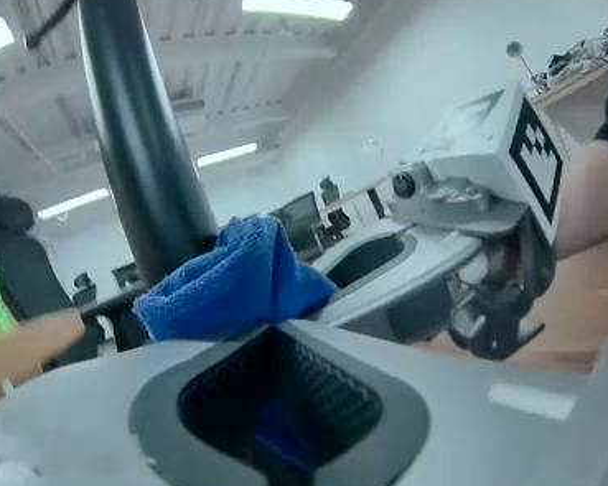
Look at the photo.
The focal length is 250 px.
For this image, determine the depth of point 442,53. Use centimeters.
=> ~218.6 cm
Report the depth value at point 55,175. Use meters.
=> ~2.463 m
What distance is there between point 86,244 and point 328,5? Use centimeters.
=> ~565.7 cm
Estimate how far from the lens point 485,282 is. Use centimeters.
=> ~12.5 cm
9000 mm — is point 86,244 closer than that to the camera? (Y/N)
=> Y
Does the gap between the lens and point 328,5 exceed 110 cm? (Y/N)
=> Y
